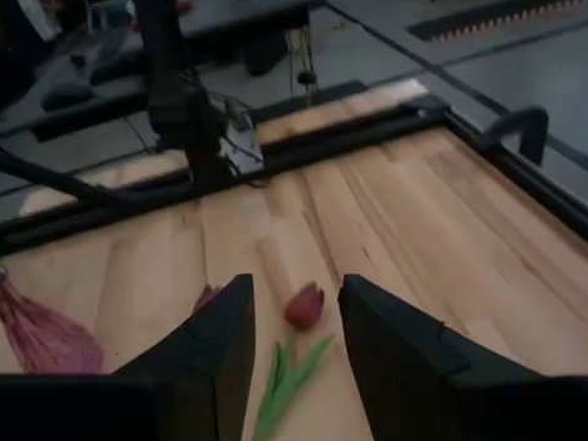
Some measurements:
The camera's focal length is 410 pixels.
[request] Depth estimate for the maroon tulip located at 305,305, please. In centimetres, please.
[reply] 38.9 centimetres
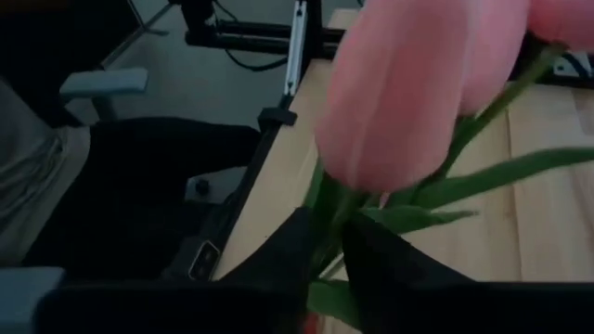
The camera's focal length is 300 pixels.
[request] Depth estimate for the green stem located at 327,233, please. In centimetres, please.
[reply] 10.6 centimetres
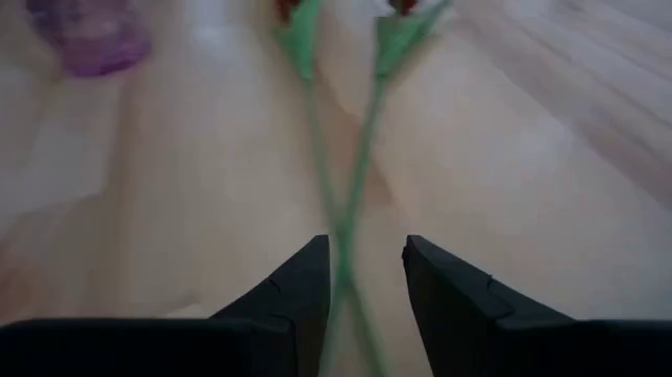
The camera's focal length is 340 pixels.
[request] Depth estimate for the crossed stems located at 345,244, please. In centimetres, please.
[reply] 14.6 centimetres
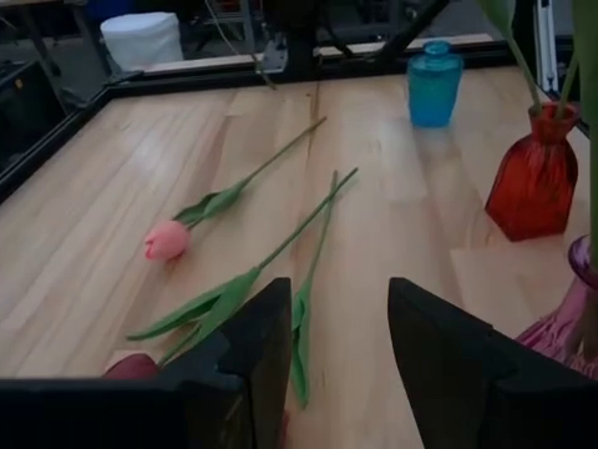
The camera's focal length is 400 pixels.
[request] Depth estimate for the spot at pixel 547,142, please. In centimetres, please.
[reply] 31.1 centimetres
